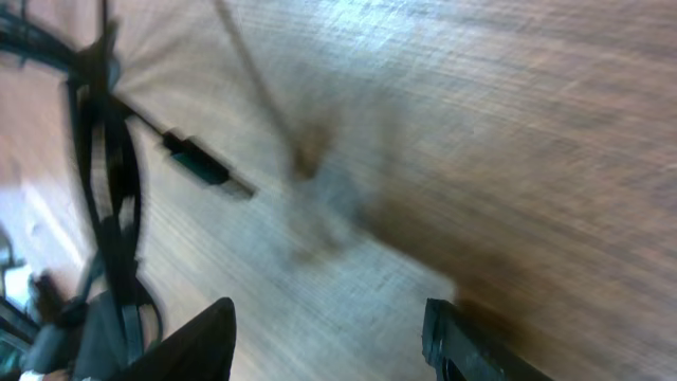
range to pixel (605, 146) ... 7cm.
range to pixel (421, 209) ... 10cm.
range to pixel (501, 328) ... 9cm.
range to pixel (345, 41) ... 11cm.
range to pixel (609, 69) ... 7cm.
